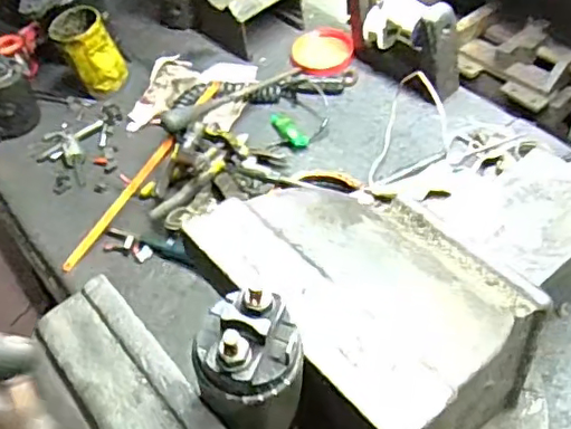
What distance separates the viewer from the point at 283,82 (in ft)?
2.94

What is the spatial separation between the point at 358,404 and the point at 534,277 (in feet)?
0.77

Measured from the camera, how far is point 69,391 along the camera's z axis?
364 mm

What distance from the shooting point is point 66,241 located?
0.76 metres

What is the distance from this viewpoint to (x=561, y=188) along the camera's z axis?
566mm

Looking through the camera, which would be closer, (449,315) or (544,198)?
(449,315)

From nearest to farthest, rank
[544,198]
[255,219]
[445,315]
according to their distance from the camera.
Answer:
[445,315] < [255,219] < [544,198]

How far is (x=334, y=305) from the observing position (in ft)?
1.25

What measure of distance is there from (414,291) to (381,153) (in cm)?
42.7

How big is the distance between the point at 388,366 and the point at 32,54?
34.39 inches

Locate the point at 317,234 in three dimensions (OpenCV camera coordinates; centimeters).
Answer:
(2.1, 1.3, 43.0)

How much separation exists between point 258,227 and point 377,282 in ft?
0.28

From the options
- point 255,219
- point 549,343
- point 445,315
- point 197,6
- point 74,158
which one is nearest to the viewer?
point 445,315

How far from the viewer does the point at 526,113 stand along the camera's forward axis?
1036 mm

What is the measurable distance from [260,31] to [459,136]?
35.2 cm

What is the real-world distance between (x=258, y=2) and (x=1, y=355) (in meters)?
0.77

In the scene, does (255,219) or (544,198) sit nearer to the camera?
(255,219)

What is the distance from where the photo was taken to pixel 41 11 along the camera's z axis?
0.93 meters

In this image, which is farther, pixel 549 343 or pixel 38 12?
pixel 38 12

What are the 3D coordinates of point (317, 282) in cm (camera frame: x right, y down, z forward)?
(2.0, 4.1, 39.4)

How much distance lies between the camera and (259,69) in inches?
37.20

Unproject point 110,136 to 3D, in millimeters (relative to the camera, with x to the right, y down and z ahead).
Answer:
(-240, -106, 893)

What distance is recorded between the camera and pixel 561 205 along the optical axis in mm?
555
